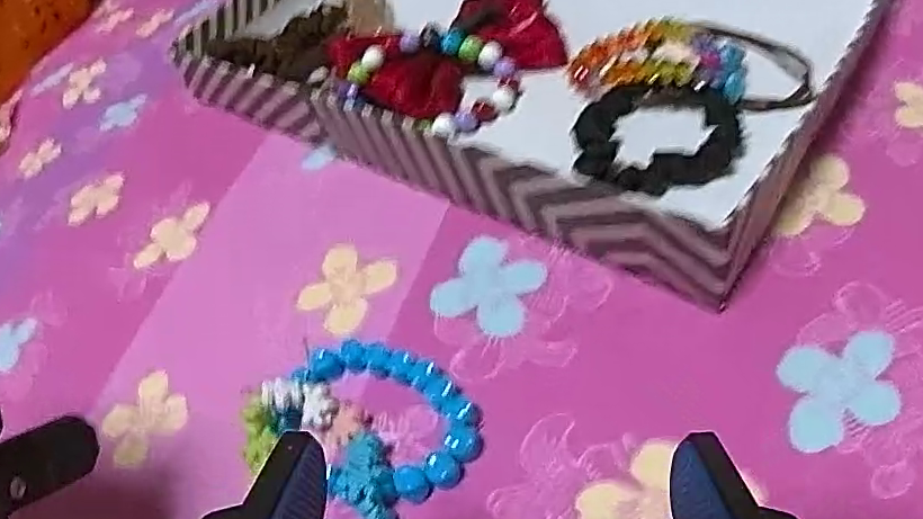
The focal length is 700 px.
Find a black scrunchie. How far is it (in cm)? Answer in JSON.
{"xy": [596, 128], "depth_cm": 24.9}
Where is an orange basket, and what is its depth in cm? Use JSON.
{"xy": [20, 1], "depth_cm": 51.2}
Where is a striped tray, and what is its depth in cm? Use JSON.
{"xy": [634, 235], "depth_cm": 19.7}
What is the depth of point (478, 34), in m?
0.304
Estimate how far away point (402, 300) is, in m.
0.235
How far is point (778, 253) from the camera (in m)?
0.208
